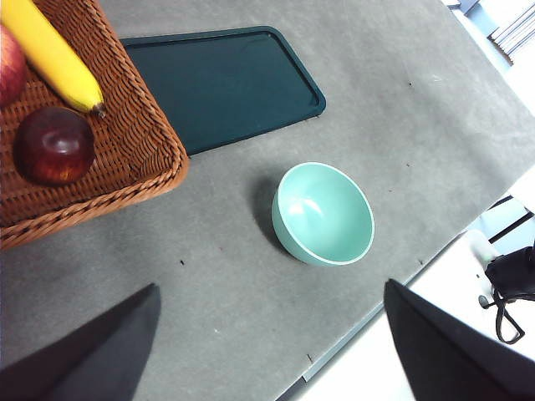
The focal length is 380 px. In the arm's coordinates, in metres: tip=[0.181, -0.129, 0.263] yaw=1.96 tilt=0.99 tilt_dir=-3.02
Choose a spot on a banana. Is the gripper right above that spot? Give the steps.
Banana: pixel (45, 48)
Where the gripper would land: (163, 388)
Error right in the picture ≈ -0.159 m
Error up in the picture ≈ 0.266 m
Picture right, in the arm's axes = (cos(yaw), sin(yaw)) = (cos(1.96), sin(1.96)) = (-0.379, 0.925)
Picture up, in the arm's axes = (-sin(yaw), cos(yaw)) = (-0.925, -0.379)
Move = error right * picture right + error up * picture up = -0.159 * (-0.379, 0.925) + 0.266 * (-0.925, -0.379) = (-0.186, -0.248) m
Target = tip + move = (0.181, -0.129) + (-0.186, -0.248) = (-0.005, -0.377) m
Length of the move = sqrt((-0.186)^2 + (-0.248)^2) = 0.310 m
Lined up (within 0.02 m)? 0.310 >= 0.02, so no
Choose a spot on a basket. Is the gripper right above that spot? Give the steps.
Basket: pixel (140, 163)
Where the gripper would land: (163, 388)
Error right in the picture ≈ -0.058 m
Error up in the picture ≈ 0.193 m
Picture right, in the arm's axes = (cos(yaw), sin(yaw)) = (cos(1.96), sin(1.96)) = (-0.379, 0.925)
Picture up, in the arm's axes = (-sin(yaw), cos(yaw)) = (-0.925, -0.379)
Move = error right * picture right + error up * picture up = -0.058 * (-0.379, 0.925) + 0.193 * (-0.925, -0.379) = (-0.157, -0.127) m
Target = tip + move = (0.181, -0.129) + (-0.157, -0.127) = (0.024, -0.256) m
Length of the move = sqrt((-0.157)^2 + (-0.127)^2) = 0.202 m
Lined up (within 0.02 m)? 0.202 >= 0.02, so no
